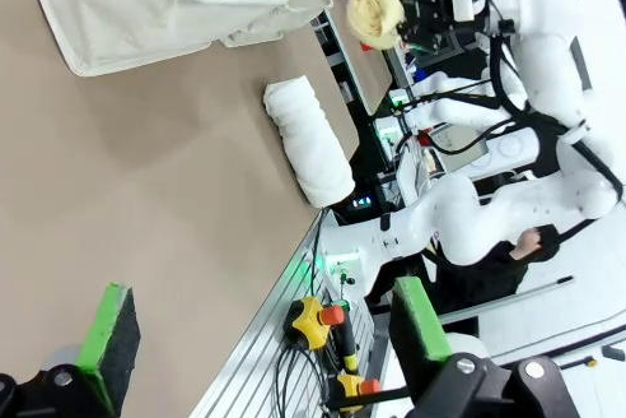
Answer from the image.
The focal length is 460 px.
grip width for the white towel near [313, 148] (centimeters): 8
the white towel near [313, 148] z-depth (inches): 28
